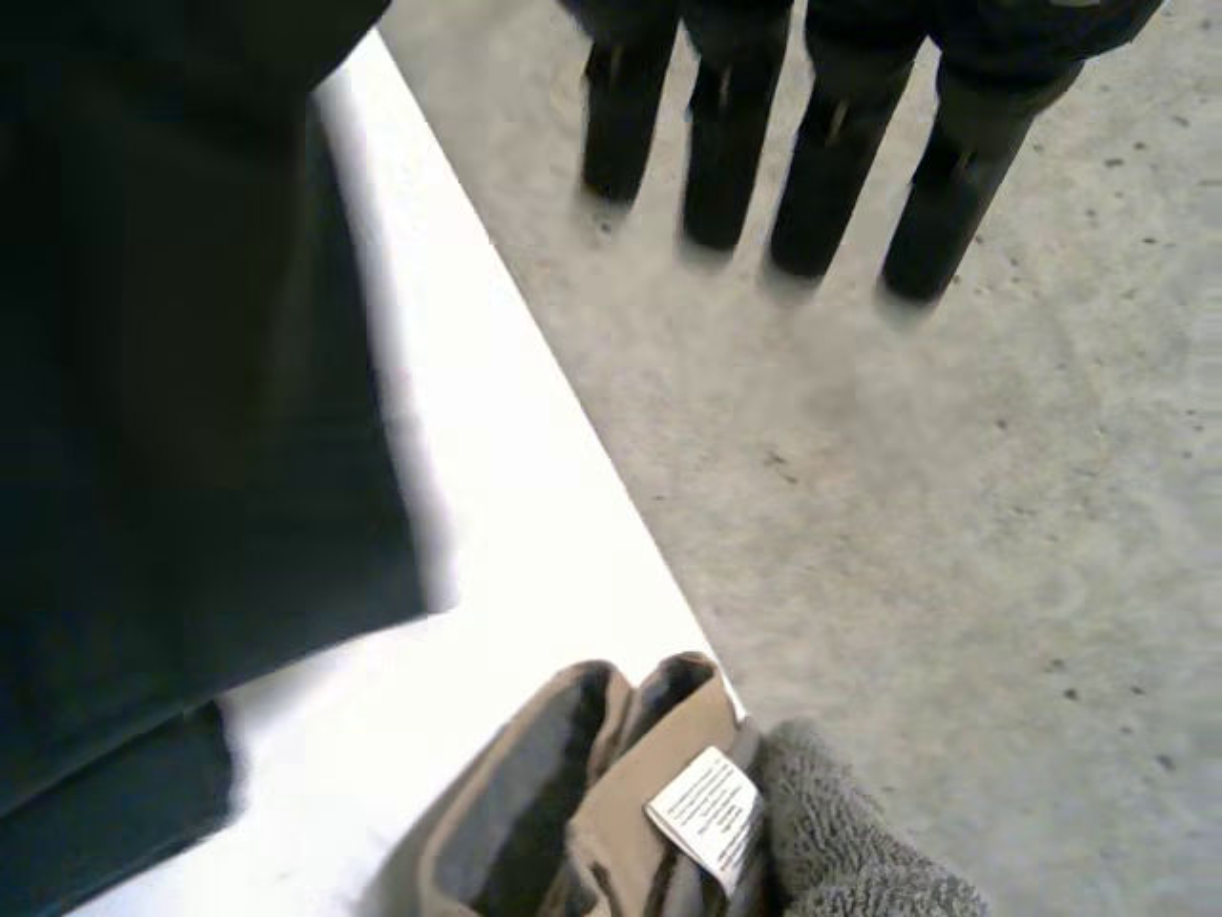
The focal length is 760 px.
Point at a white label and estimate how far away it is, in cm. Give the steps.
Position in the image: (709, 805)
Edges: (676, 777), (748, 845)
Size in the image = sqrt((748 - 676)^2 + (845 - 777)^2) = 99 px
True size ≈ 2.9 cm
Depth = focal length * true size / size in the image = 760 * 2.9 / 99 = 22.3 cm
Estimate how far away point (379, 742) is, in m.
0.212
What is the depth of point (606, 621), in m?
0.400
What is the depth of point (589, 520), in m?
0.455
